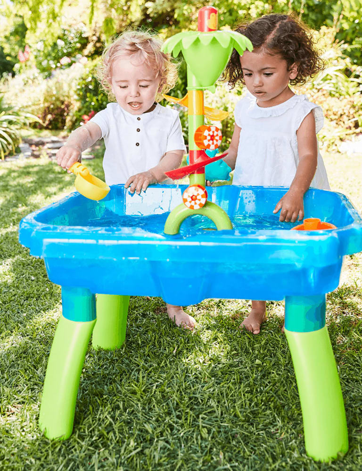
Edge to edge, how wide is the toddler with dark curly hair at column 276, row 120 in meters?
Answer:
0.22
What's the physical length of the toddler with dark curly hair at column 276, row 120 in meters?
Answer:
0.82
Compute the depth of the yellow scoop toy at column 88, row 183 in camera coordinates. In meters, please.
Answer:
1.53
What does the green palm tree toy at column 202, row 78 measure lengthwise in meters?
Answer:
0.42
